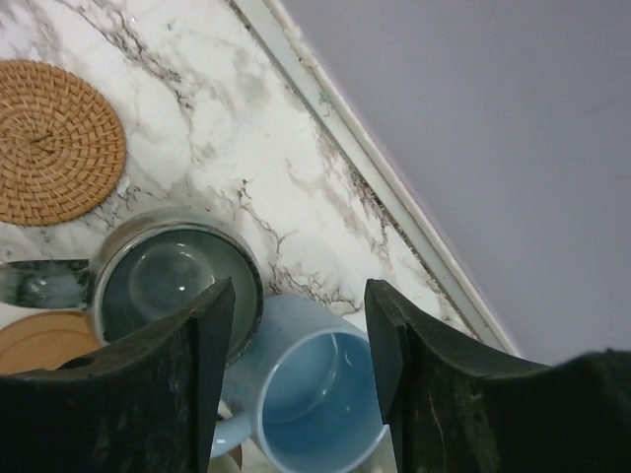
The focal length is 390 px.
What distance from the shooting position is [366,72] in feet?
0.986

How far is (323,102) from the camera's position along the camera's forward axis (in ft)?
1.062

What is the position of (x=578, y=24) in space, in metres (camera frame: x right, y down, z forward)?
(0.123, -0.101, 0.180)

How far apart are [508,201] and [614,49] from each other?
5.13 inches

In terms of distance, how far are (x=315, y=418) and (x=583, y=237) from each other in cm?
23.1

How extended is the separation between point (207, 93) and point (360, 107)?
129 millimetres

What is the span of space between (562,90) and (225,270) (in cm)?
22.7

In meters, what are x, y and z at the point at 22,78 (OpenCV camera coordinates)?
(-0.177, -0.096, 0.230)

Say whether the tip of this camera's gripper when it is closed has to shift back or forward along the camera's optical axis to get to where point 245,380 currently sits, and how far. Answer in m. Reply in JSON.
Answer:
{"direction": "forward", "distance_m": 0.074}

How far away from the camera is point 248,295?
8.30 inches

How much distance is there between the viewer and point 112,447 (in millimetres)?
62

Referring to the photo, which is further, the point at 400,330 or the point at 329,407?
the point at 329,407

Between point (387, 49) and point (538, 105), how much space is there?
108 millimetres

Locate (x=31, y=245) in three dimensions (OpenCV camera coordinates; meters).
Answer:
(-0.177, 0.005, 0.237)

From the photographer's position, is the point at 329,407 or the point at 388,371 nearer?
the point at 388,371

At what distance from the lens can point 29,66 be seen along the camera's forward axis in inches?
9.09

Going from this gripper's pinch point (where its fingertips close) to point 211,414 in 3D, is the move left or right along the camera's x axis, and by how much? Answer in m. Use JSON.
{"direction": "left", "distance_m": 0.024}

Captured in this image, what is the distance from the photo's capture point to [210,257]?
263mm

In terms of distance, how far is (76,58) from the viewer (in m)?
0.244

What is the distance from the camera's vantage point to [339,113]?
33.1 cm

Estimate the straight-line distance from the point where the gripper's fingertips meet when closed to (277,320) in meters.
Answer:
0.106

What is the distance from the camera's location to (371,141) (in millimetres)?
344

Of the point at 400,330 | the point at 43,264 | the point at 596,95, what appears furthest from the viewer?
the point at 596,95

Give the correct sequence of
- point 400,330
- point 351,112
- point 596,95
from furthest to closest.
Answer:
point 351,112, point 596,95, point 400,330

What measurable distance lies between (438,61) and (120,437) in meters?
0.261

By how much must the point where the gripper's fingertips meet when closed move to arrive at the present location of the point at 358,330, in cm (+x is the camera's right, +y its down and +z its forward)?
(3.1, 3.7, 8.4)

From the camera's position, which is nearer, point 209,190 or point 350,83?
point 209,190
